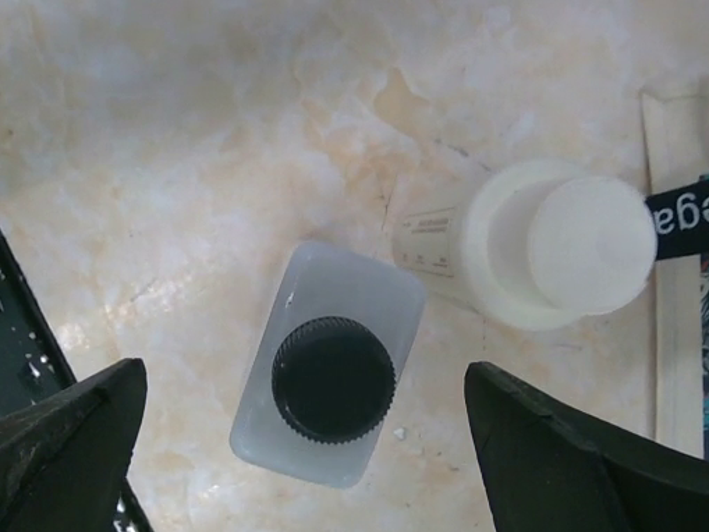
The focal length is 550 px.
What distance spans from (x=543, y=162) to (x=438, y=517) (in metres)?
0.240

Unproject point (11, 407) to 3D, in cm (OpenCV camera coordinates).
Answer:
(-20.3, 8.3, 30.5)

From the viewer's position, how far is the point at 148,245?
314 mm

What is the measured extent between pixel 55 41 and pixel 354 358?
0.273m

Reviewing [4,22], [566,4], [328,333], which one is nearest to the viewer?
[328,333]

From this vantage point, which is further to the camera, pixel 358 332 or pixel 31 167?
pixel 31 167

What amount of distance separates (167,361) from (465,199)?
0.659 feet

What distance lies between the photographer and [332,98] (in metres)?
0.325

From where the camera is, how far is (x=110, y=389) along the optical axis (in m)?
0.122

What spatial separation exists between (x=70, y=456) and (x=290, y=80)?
0.866ft

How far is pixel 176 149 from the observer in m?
0.314

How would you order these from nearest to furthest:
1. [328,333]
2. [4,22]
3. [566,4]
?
[328,333] < [4,22] < [566,4]

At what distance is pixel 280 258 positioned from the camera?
32.5 cm

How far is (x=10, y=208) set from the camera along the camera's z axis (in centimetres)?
30.2

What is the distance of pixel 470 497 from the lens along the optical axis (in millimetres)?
349

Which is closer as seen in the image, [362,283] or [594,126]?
[362,283]

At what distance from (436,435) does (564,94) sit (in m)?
0.225

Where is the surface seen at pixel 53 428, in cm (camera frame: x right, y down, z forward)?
(-5.6, 3.0, 9.6)

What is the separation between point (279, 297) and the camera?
16.7 cm

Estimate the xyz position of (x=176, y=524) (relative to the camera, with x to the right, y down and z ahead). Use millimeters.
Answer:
(-111, 160, 324)

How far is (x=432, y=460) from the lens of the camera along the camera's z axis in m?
0.345

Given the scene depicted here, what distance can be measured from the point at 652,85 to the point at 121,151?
1.065ft

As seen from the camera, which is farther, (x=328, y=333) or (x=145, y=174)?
(x=145, y=174)
